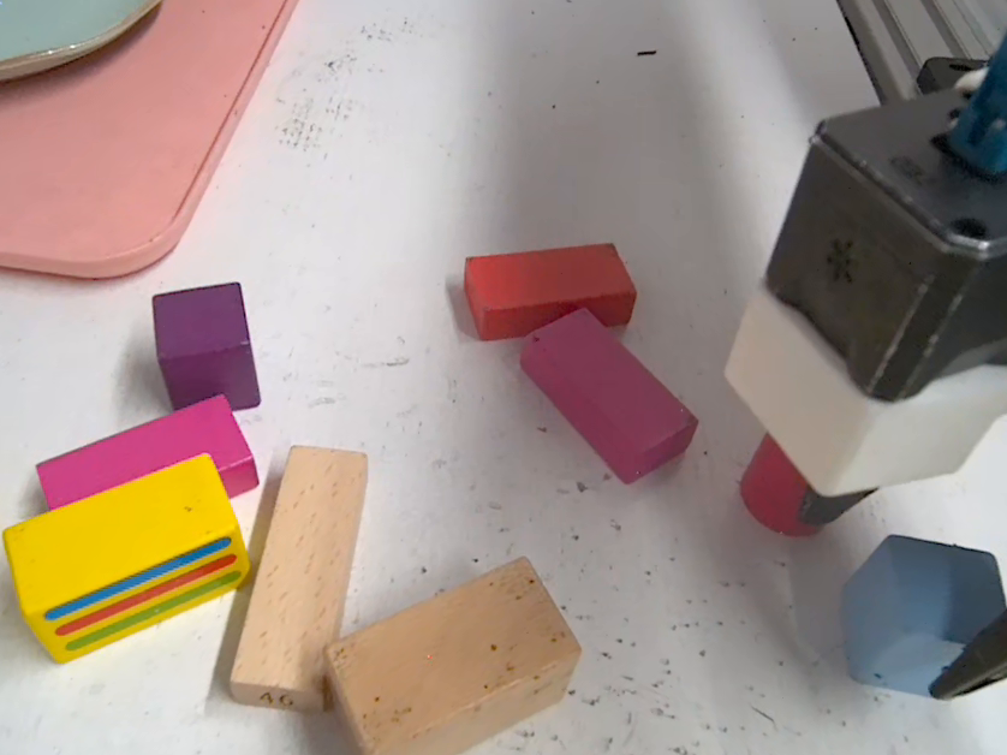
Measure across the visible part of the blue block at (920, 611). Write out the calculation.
True size ≈ 4.1 cm
Edges: (905, 692), (934, 542)
Size in pixels = √((934 − 905)² + (692 − 542)²) = 153 px
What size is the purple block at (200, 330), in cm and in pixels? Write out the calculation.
True size ≈ 3.5 cm
Edges: (193, 288), (213, 397)
Size in pixels = √((213 − 193)² + (397 − 288)²) = 111 px
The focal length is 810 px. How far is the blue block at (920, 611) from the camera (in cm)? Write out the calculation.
Distance from the camera = focal length × true size ÷ size in pixels = 810 × 4.1 ÷ 153 = 21.7 cm
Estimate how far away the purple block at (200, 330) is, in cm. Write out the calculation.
Distance from the camera = focal length × true size ÷ size in pixels = 810 × 3.5 ÷ 111 = 25.5 cm
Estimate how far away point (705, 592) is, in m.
0.249
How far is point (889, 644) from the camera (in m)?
0.215
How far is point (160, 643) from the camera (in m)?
0.233
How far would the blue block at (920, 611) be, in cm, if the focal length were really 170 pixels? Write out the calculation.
Distance from the camera = focal length × true size ÷ size in pixels = 170 × 4.1 ÷ 153 = 4.6 cm
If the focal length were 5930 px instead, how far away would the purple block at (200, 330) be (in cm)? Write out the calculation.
Distance from the camera = focal length × true size ÷ size in pixels = 5930 × 3.5 ÷ 111 = 187.0 cm
